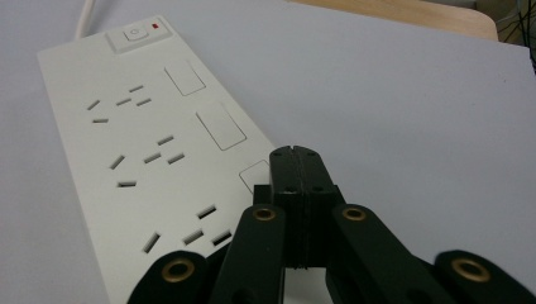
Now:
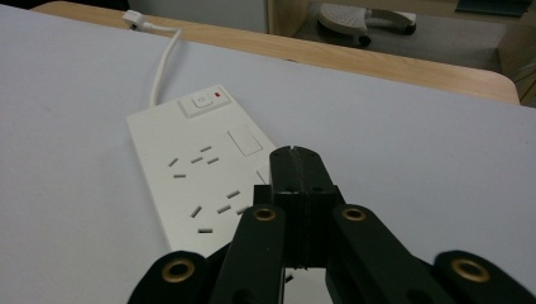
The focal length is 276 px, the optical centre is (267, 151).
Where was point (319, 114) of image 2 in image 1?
[280, 52]
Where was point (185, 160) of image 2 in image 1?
[108, 102]
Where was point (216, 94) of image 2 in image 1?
[154, 25]
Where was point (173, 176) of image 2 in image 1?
[92, 121]
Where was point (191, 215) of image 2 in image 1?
[110, 167]
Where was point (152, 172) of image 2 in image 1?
[65, 118]
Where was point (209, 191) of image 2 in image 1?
[135, 138]
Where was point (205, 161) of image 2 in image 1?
[134, 103]
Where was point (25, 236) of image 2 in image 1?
out of view
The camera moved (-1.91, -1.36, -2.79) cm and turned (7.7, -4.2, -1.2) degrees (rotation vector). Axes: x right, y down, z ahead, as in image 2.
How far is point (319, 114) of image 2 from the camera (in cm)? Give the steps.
In image 1: (280, 52)
Lens distortion: small
With the camera's turn undone = (280, 52) rotated by (-7.7, 4.2, 1.2) degrees = (301, 92)
Disparity in y = 92 - 114 = -22 px
Pixels from centre = 92 - 151 = -59 px
Depth = (focal length × move down - pixels from centre × move ahead) / disparity = (276 × (-1.36) - (-59) × (-2.79)) / (-22) = (-375.36 - 164.61) / (-22) = -539.97 / (-22) = 24.5 cm
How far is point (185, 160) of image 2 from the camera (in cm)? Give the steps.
In image 1: (108, 102)
Lens distortion: small
With the camera's turn undone = (108, 102) rotated by (-7.7, 4.2, 1.2) degrees = (137, 138)
Disparity in x = 137 - 185 = -48 px
Pixels from centre = 137 - 267 = -130 px
Depth = (focal length × move right - pixels from centre × move ahead) / disparity = (276 × (-1.91) - (-130) × (-2.79)) / (-48) = (-527.16 - 362.7) / (-48) = -889.86 / (-48) = 18.5 cm
